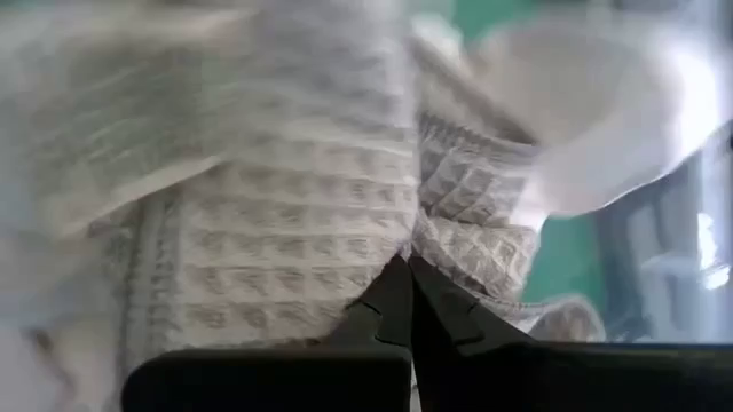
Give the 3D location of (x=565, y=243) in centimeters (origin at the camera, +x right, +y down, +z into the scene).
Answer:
(15.8, 2.8, 29.4)

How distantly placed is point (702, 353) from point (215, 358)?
0.046 m

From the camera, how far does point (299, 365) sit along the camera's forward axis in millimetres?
35

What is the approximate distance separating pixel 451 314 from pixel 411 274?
23 millimetres

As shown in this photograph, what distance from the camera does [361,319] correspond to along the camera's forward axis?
68 mm

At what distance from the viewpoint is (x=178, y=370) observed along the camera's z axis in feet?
0.115

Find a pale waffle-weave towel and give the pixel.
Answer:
(395, 245)

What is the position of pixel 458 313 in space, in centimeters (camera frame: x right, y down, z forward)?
(1.8, 2.0, 7.1)

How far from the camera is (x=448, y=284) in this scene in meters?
0.085

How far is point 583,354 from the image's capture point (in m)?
0.035

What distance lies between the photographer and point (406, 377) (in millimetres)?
36

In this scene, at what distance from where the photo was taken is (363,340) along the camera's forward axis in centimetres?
6.1

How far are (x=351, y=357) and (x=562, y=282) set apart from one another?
0.305 metres

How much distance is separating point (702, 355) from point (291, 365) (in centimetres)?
3.9

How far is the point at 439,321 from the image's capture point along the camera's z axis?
70 mm
